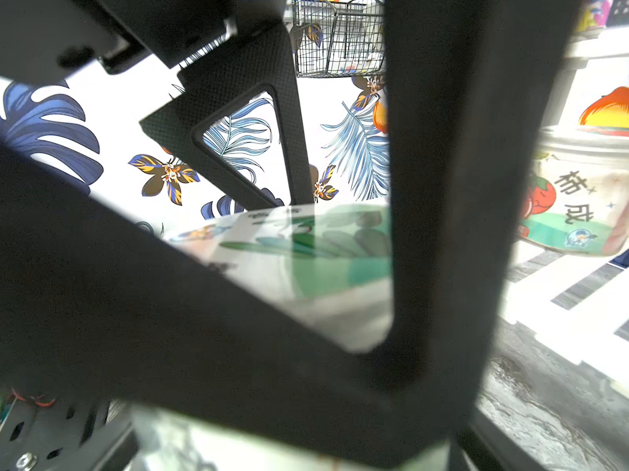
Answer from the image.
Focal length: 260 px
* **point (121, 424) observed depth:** 7 cm.
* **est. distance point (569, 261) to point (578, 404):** 14 cm.
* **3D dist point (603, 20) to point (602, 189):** 11 cm.
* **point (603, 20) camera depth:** 19 cm.
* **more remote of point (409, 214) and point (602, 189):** Point (602, 189).
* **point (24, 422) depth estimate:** 23 cm.
